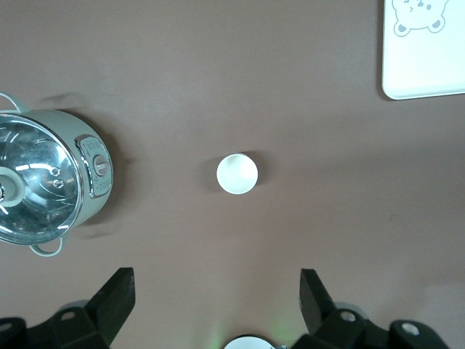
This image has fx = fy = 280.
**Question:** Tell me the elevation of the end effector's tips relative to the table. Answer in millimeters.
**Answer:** around 454 mm

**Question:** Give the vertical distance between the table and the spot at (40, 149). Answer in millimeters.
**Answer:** around 78 mm

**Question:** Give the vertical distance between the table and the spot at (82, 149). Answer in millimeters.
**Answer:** around 109 mm

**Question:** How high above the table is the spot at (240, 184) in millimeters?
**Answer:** around 62 mm

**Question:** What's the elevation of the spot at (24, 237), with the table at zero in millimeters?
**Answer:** around 130 mm

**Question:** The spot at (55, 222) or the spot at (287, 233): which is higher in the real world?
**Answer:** the spot at (55, 222)

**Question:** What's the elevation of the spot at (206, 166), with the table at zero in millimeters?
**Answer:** around 0 mm

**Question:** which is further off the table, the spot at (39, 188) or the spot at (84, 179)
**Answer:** the spot at (84, 179)

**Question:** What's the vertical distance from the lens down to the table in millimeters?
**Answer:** around 599 mm

